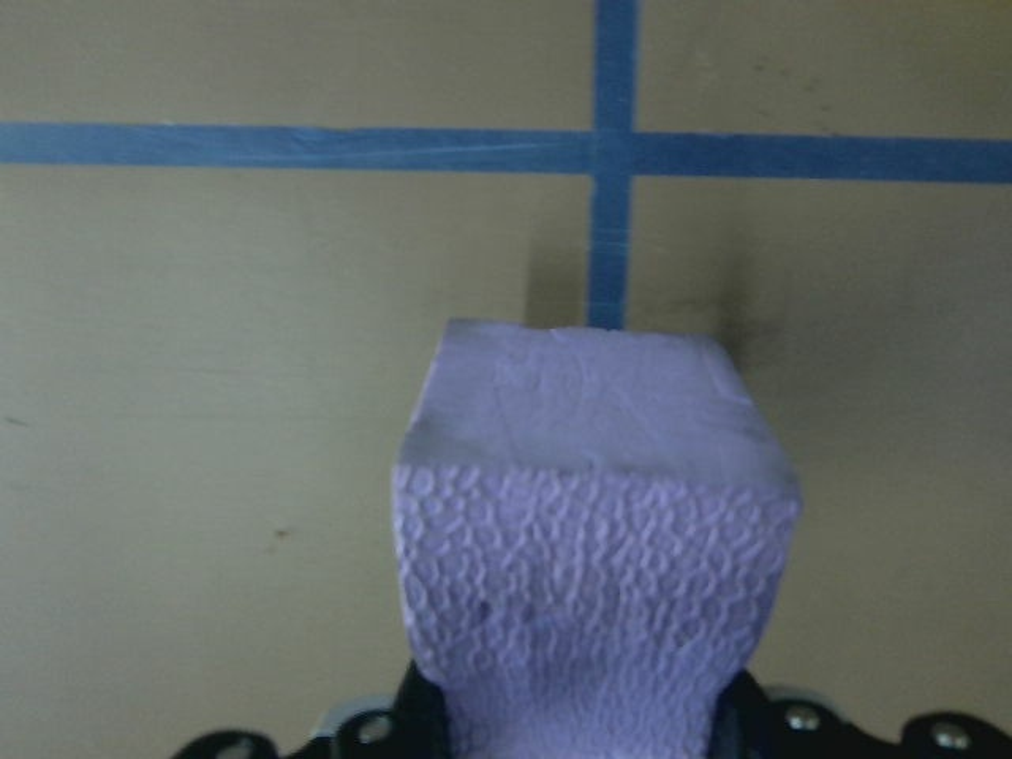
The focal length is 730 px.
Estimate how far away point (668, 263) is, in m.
0.183
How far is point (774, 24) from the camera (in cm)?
16.4
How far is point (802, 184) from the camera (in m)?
0.175
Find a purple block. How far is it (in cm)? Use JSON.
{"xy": [598, 502], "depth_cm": 11.1}
